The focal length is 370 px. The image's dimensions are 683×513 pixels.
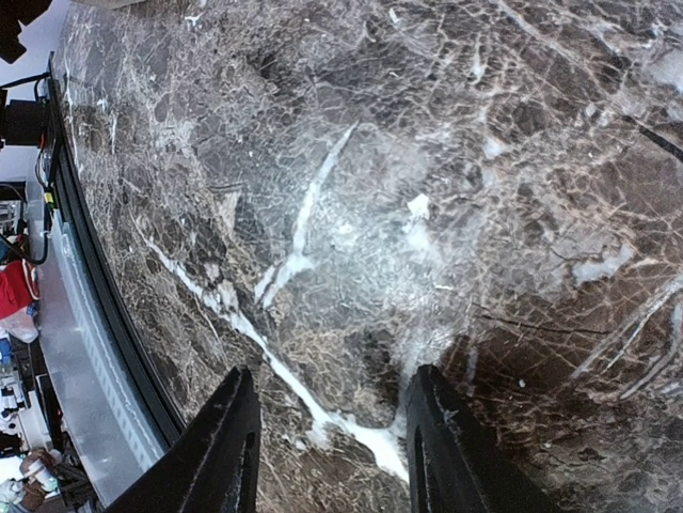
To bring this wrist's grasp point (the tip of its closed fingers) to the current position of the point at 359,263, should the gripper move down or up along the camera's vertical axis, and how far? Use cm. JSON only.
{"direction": "up", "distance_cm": 2.8}

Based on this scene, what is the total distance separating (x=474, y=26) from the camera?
7.7 cm

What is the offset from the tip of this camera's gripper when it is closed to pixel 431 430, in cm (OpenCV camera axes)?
(1.9, 0.5, -1.4)

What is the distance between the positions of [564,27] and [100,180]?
288 millimetres

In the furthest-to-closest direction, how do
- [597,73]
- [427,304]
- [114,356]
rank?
[114,356]
[427,304]
[597,73]

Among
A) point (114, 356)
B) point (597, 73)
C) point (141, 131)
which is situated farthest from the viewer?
point (114, 356)

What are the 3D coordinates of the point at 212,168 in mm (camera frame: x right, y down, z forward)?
(-49, -37, 145)

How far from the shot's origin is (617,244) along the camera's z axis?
6.4 cm

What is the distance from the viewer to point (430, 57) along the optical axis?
8.6cm

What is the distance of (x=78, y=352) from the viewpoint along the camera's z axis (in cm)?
32.2

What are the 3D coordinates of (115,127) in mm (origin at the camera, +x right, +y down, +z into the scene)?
(-150, -90, 214)

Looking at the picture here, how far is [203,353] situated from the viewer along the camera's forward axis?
0.530 feet

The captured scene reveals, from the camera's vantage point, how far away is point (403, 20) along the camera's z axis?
8.9cm

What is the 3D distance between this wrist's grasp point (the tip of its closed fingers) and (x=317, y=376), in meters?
0.04

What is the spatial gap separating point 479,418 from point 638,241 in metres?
0.06

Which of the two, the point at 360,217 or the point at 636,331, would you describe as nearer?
the point at 636,331

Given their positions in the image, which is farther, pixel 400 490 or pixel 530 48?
pixel 400 490

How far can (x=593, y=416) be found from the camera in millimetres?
67

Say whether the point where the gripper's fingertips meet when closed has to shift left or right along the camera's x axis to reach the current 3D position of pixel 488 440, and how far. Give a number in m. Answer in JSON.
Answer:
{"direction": "right", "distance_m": 0.024}

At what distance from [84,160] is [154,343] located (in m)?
0.19

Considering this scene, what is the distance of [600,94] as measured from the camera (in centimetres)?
6.2

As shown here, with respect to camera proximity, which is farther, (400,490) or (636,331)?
(400,490)

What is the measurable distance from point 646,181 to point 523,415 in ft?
0.21

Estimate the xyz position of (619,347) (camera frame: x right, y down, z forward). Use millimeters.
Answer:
(66, 21, 64)

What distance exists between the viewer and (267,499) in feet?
0.48

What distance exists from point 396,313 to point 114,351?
24.4cm
